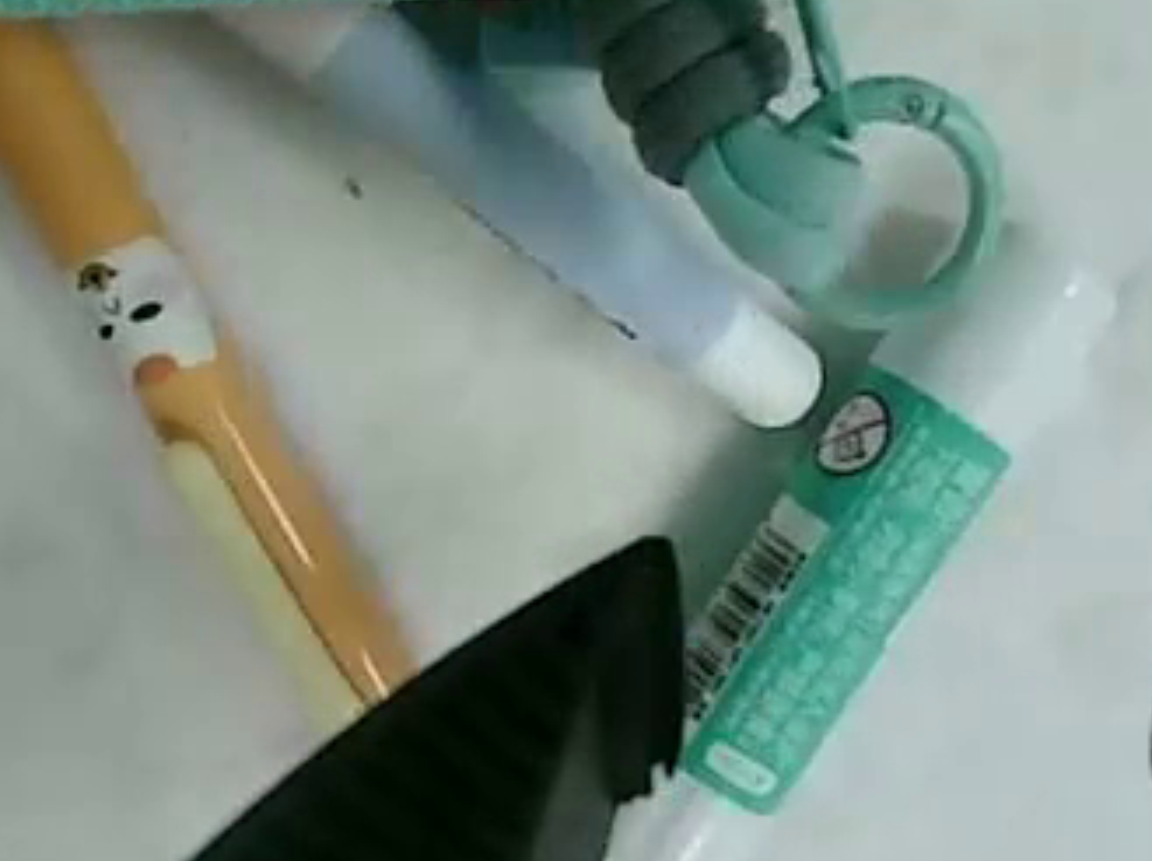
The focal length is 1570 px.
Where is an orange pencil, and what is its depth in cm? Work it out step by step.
Pixel: (12, 71)
Endpoints: (132, 381), (223, 329)
Size in the image = sqrt((223 - 132)^2 + (381 - 329)^2) = 105 px
Physical size ≈ 1.0 cm
Depth = focal length * physical size / size in the image = 1570 * 1.0 / 105 = 15.0 cm
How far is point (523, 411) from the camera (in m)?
0.171
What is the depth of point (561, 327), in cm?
17.1
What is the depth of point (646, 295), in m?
0.165
